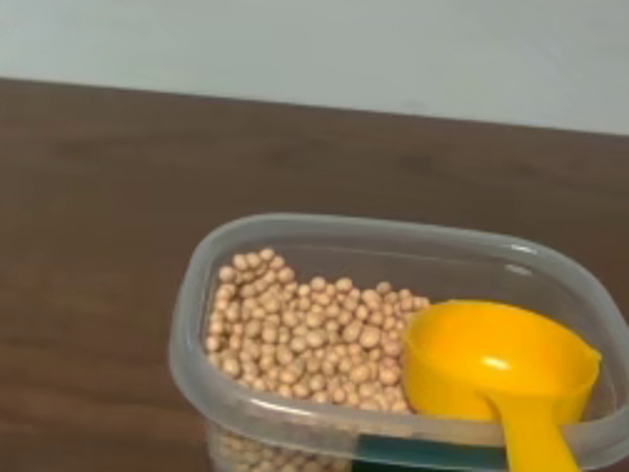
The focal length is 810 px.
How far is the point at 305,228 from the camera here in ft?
1.095

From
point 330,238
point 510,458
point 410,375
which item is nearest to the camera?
point 510,458

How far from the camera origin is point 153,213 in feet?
1.541

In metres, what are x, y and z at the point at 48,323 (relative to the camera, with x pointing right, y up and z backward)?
(-0.125, -0.041, -0.374)

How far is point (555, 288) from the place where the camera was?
0.329 meters

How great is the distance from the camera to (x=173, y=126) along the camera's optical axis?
572 millimetres

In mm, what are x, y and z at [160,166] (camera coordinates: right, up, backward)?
(-100, 45, -519)

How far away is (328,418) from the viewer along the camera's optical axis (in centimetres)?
24.4

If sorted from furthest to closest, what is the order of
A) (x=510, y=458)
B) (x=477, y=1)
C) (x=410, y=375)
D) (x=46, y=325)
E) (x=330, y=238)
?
(x=477, y=1) > (x=46, y=325) > (x=330, y=238) > (x=410, y=375) > (x=510, y=458)

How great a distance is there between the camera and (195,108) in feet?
1.973

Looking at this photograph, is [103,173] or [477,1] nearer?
[103,173]

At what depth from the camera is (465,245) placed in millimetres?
340

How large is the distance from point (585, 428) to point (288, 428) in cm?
9.0

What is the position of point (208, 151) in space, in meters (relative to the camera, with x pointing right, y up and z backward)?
(-0.072, 0.057, -0.545)

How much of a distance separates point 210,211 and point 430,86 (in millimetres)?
236

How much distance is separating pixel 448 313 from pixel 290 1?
348 millimetres

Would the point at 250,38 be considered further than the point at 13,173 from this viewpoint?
Yes

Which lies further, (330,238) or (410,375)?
(330,238)

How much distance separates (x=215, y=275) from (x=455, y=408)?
0.101m

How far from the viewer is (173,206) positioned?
478mm

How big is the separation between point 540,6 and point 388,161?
166mm

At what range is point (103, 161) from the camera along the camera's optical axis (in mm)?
516

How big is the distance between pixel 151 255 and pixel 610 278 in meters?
0.261
